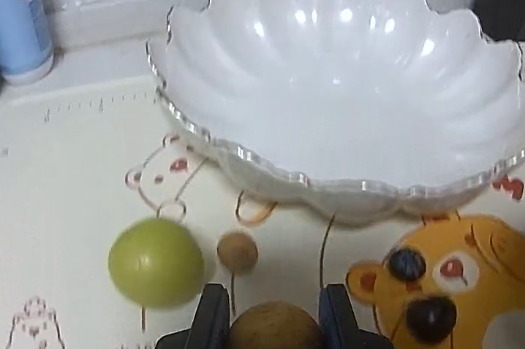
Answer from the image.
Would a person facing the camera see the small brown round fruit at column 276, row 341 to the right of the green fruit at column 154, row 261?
no
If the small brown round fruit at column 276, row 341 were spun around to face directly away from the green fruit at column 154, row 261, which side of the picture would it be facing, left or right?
right
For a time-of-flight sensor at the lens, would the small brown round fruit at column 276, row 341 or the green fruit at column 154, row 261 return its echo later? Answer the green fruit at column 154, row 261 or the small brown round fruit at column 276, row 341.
the green fruit
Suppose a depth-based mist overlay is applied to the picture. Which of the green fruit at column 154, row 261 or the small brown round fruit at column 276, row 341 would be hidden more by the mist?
the green fruit
